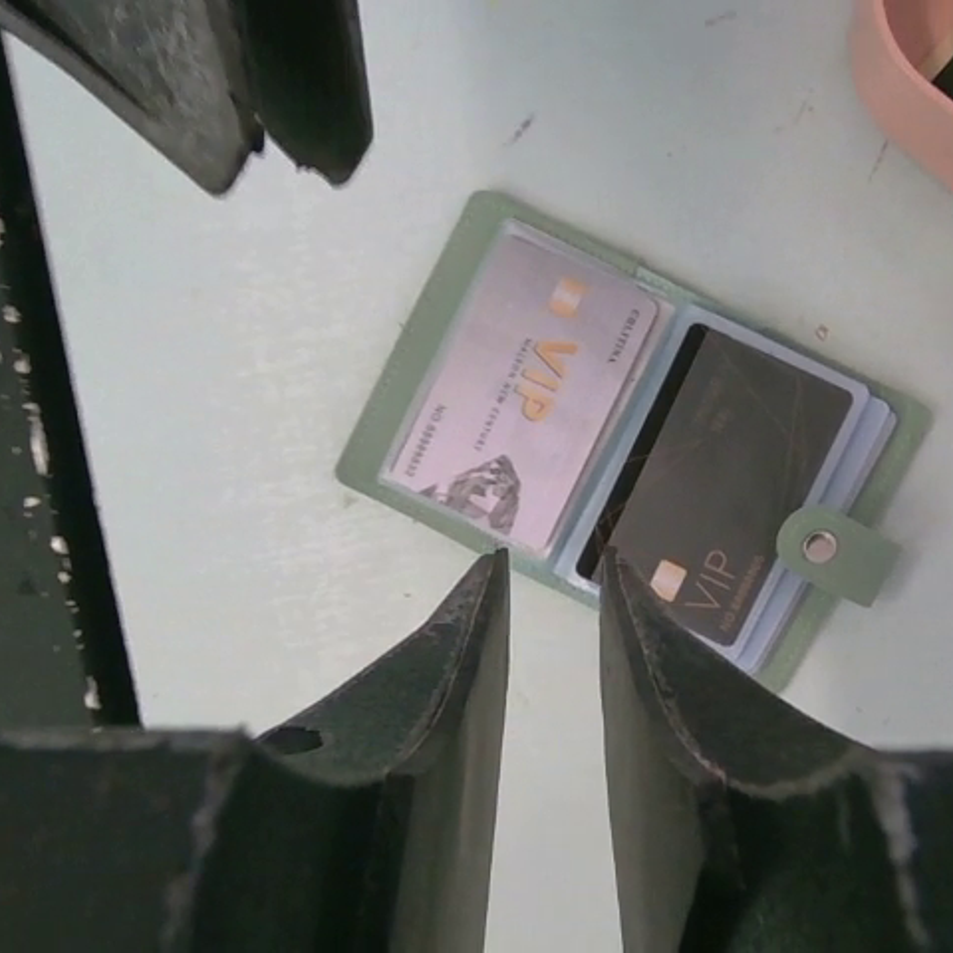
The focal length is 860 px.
Q1. For a viewer looking at a mirror reflection of this photo, which item sits on the right-hand side, the black VIP credit card seen at (749, 415) or the pale VIP card seen at (556, 318)?
A1. The pale VIP card.

Q2. Switching this landscape shot to portrait by rotating it 90 degrees to the left, is the black VIP credit card seen at (749, 415) below or above the pale VIP card seen at (556, 318)?
A2. Above.

